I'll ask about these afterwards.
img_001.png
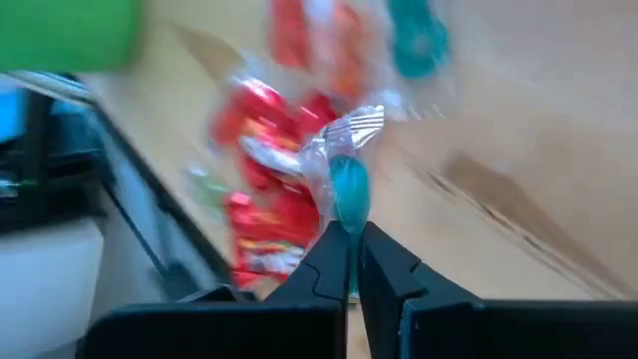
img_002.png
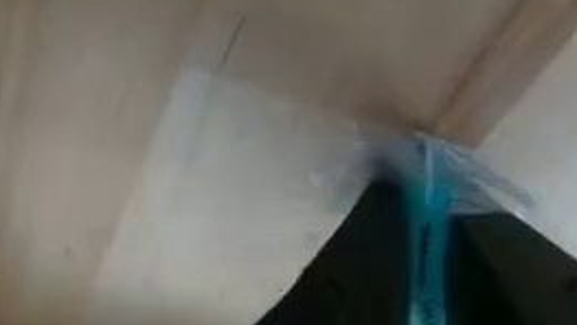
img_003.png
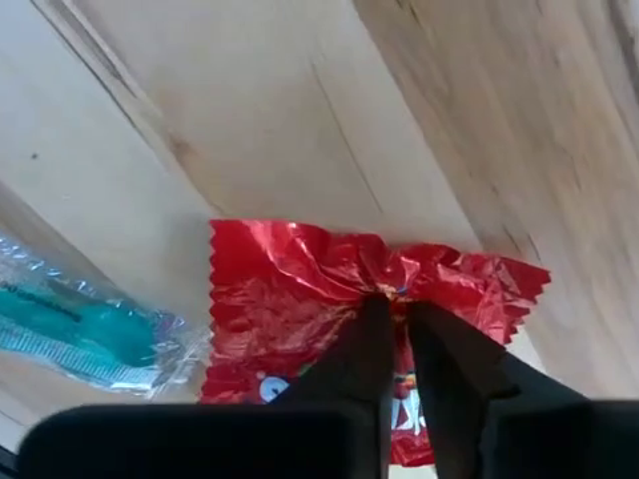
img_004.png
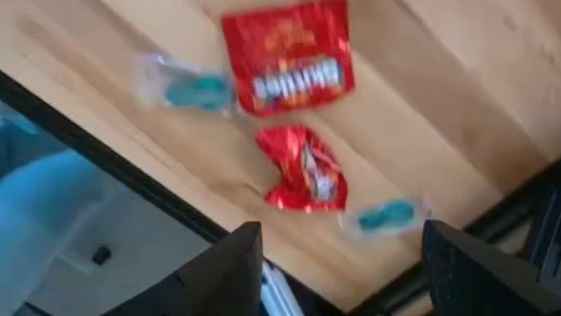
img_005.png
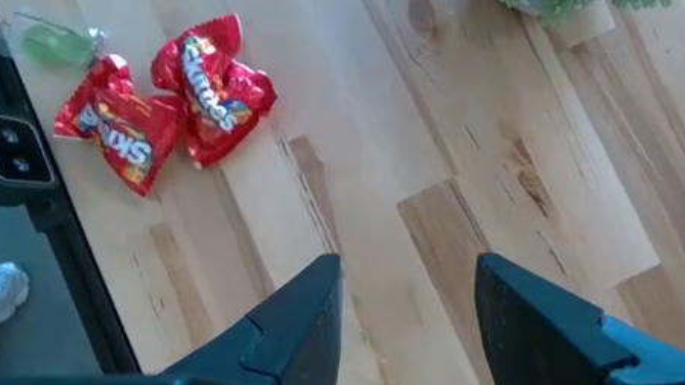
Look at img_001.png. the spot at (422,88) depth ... 13.8 cm
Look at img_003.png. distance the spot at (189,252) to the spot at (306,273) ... 2.4 cm
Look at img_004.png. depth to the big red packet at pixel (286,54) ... 27.3 cm
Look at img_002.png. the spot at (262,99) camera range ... 9.3 cm
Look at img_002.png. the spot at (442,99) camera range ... 9.2 cm
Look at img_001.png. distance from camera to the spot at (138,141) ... 29.7 cm
